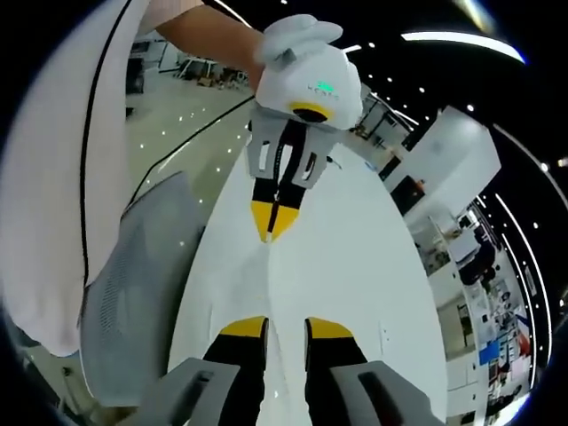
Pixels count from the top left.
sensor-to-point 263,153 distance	156mm
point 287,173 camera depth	172mm
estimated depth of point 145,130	1878mm
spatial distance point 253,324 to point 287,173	134mm
